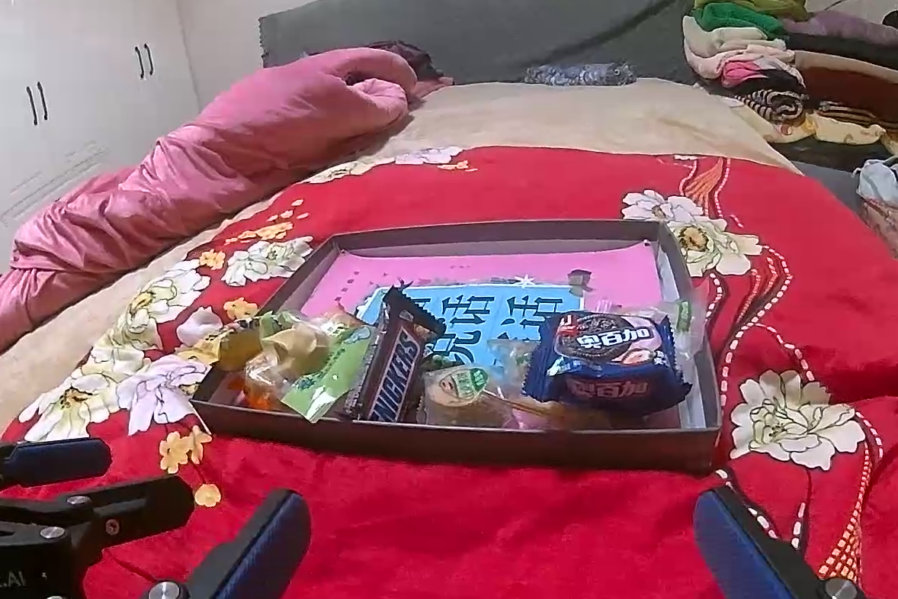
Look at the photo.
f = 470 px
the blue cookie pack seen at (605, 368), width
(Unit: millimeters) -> ~67 mm
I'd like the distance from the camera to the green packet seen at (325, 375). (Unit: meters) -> ~0.245 m
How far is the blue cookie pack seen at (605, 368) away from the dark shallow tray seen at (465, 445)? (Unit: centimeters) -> ~7.3 cm
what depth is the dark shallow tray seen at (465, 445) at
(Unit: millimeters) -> ~213 mm
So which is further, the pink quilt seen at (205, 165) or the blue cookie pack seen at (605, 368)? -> the pink quilt
